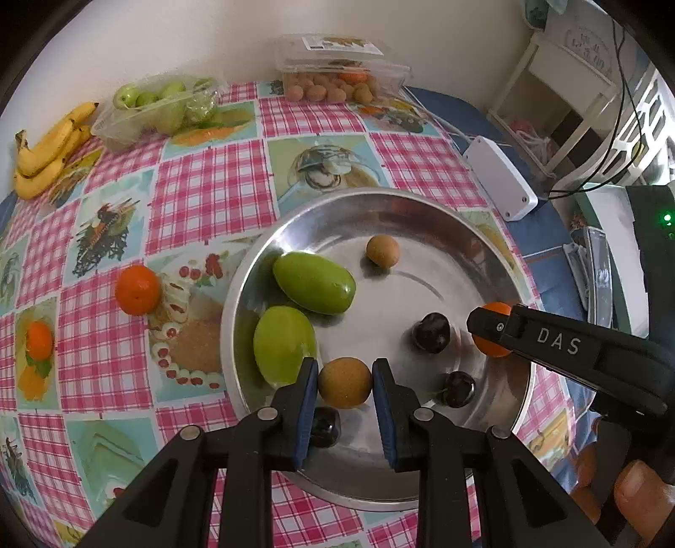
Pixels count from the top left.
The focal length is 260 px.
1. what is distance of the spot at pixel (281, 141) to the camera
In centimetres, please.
Seen from the camera, the spot at pixel (281, 141) lies at a depth of 23.7 centimetres.
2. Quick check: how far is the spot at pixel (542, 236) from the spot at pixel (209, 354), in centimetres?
distance from the spot at pixel (542, 236) to the spot at pixel (209, 354) is roughly 40.2 centimetres
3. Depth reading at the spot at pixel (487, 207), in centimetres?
Measured from the camera, the spot at pixel (487, 207) is 26.1 centimetres away.
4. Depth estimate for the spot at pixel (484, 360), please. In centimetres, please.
The depth at the spot at pixel (484, 360) is 18.8 centimetres.
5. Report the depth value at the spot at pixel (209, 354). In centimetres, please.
The depth of the spot at pixel (209, 354) is 15.8 centimetres.
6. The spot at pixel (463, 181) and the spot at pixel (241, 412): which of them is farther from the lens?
Checking the spot at pixel (463, 181) against the spot at pixel (241, 412), the farther from the camera turns out to be the spot at pixel (463, 181).
